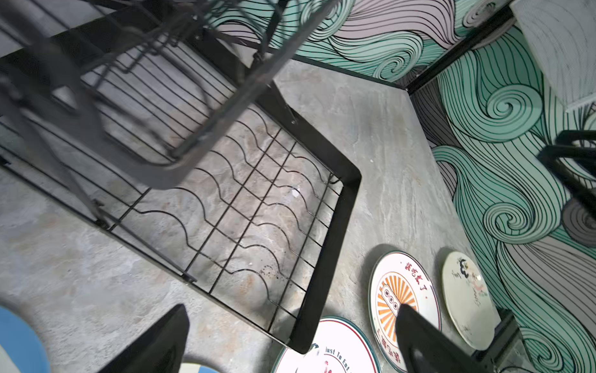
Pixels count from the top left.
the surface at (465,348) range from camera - 491 millimeters
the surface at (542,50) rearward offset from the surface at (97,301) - 300 millimeters
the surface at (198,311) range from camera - 261 millimeters
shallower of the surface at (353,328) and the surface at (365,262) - The surface at (353,328)
